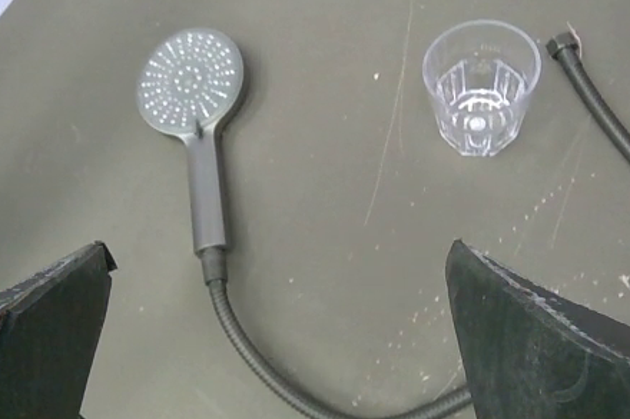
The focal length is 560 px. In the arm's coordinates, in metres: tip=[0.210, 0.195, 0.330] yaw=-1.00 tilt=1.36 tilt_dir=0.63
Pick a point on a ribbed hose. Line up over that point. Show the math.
Ribbed hose: pixel (561, 46)
Where the gripper would land: (398, 394)
Gap right in the image ~ 0.168 m
Gap up in the image ~ 0.273 m
Image right, in the arm's axes = (cos(yaw), sin(yaw)) = (cos(-1.00), sin(-1.00)) = (0.540, -0.841)
Image up, in the arm's axes = (-sin(yaw), cos(yaw)) = (0.841, 0.540)
Move = gap right * image right + gap up * image up = 0.168 * (0.540, -0.841) + 0.273 * (0.841, 0.540) = (0.320, 0.006) m
Goal = tip + move = (0.210, 0.195) + (0.320, 0.006) = (0.530, 0.201) m
Distance to move = sqrt(0.320**2 + 0.006**2) = 0.320 m
Already lined up (within 0.02 m)? 0.320 >= 0.02, so no
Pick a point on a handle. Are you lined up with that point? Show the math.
Handle: pixel (205, 188)
Where the gripper would land: (398, 394)
Gap right in the image ~ -0.161 m
Gap up in the image ~ 0.186 m
Image right, in the arm's axes = (cos(yaw), sin(yaw)) = (cos(-1.00), sin(-1.00)) = (0.540, -0.841)
Image up, in the arm's axes = (-sin(yaw), cos(yaw)) = (0.841, 0.540)
Move = gap right * image right + gap up * image up = -0.161 * (0.540, -0.841) + 0.186 * (0.841, 0.540) = (0.069, 0.236) m
Goal = tip + move = (0.210, 0.195) + (0.069, 0.236) = (0.279, 0.431) m
Distance to move = sqrt(0.069**2 + 0.236**2) = 0.246 m
Lined up (within 0.02 m)? 0.246 >= 0.02, so no
